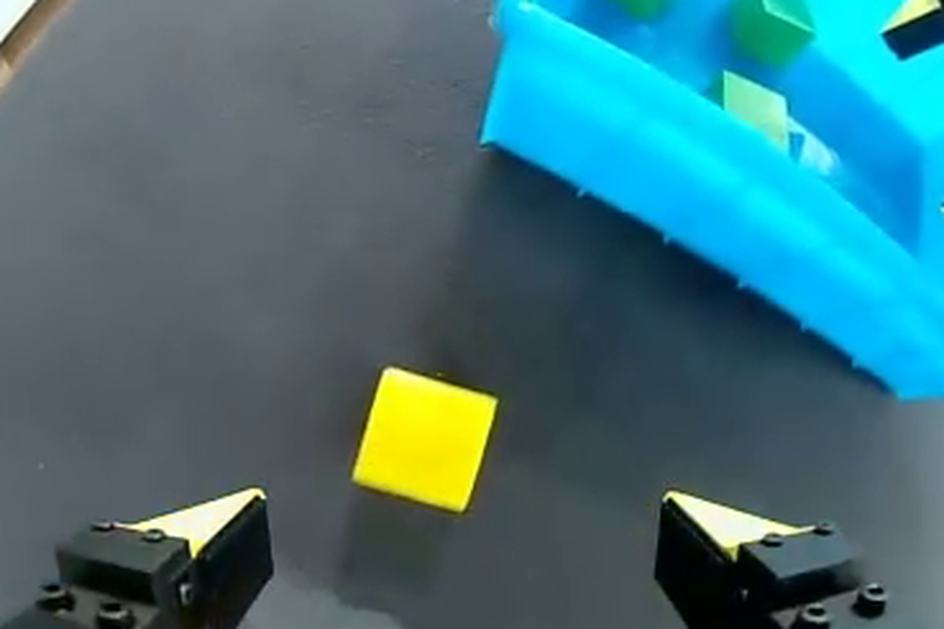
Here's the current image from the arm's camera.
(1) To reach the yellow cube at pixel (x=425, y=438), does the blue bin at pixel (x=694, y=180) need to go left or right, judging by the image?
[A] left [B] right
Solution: [A]
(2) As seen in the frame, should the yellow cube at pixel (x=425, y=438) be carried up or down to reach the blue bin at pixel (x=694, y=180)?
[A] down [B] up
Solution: [B]
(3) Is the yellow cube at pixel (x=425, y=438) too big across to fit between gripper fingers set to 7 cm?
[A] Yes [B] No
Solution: [B]
